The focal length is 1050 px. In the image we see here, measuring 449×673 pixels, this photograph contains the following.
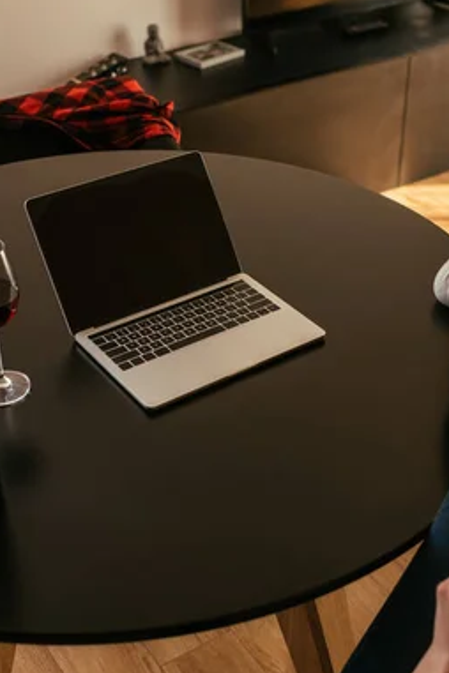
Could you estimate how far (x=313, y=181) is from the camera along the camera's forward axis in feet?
5.99

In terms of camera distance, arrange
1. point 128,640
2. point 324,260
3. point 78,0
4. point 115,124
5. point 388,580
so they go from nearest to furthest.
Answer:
point 128,640
point 324,260
point 388,580
point 115,124
point 78,0

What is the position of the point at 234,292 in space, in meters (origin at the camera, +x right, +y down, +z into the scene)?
(0.01, -0.06, 1.48)

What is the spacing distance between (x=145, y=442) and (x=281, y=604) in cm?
27

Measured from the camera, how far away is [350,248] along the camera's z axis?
1.62 metres

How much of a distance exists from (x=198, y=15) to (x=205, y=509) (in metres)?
2.37

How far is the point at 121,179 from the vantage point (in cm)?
142

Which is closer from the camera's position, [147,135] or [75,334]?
[75,334]

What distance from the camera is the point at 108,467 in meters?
1.20

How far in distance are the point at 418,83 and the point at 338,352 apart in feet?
6.90

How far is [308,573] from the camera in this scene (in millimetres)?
1076

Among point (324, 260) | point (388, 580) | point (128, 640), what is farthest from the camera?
point (388, 580)

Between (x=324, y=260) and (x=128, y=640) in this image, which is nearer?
(x=128, y=640)

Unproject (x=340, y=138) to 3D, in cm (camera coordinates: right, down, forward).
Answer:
(35, -61, 320)

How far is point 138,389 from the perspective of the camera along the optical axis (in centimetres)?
130

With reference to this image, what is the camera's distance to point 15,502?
3.79ft

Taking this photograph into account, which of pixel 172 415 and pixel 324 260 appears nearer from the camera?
pixel 172 415

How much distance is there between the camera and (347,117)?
3176 mm

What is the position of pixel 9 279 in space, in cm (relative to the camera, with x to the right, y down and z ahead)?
(-26, -7, 128)

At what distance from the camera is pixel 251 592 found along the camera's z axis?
3.46 feet

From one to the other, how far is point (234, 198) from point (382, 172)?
171cm

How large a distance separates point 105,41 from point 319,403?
81.2 inches

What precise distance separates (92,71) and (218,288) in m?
1.68
